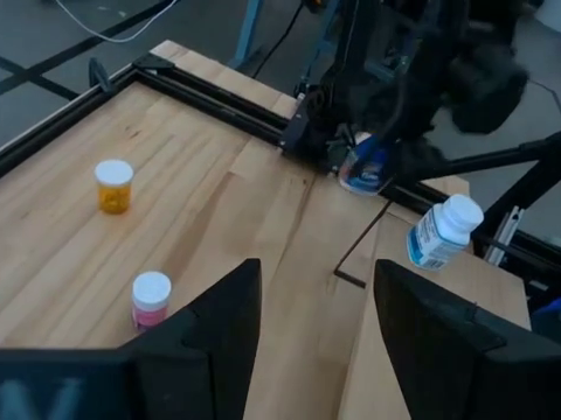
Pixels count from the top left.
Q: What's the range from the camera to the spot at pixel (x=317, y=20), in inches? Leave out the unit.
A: 145.8
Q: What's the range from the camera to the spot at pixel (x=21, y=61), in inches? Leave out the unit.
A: 81.9
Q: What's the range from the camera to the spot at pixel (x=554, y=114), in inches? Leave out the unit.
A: 139.6
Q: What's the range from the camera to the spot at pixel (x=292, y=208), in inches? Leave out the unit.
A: 25.3
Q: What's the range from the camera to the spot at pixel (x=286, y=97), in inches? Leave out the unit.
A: 34.2
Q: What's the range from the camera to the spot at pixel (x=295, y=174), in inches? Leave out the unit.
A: 27.7
